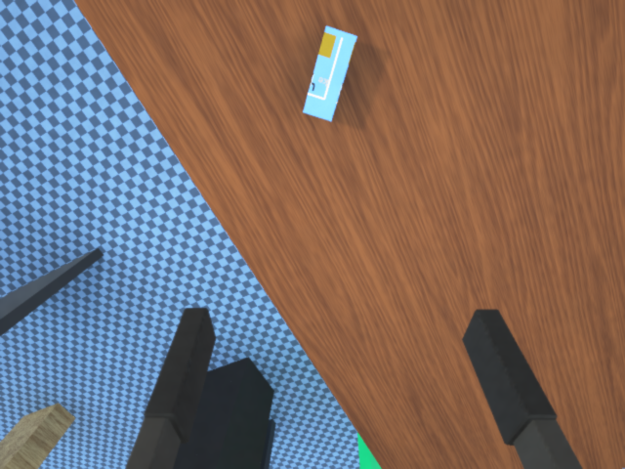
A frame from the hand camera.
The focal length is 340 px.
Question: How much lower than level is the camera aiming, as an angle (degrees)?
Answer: 65

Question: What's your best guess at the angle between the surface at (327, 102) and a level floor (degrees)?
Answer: 0

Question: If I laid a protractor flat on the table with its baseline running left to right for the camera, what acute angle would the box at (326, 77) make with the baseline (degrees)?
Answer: 73

